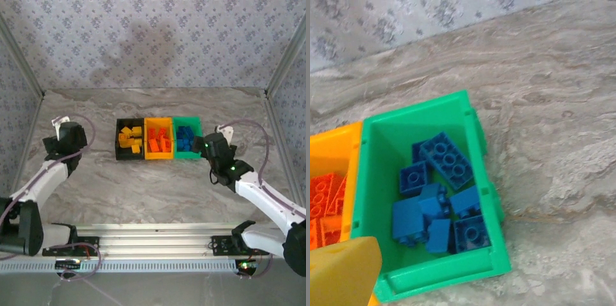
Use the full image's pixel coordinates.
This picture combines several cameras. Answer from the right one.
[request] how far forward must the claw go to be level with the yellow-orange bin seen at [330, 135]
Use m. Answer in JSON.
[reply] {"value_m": 0.19}
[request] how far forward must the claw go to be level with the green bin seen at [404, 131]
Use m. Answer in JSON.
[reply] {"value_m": 0.20}
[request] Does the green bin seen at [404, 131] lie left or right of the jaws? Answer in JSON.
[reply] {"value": "left"}
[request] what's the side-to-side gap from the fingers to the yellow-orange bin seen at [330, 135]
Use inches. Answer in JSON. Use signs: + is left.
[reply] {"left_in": 7}
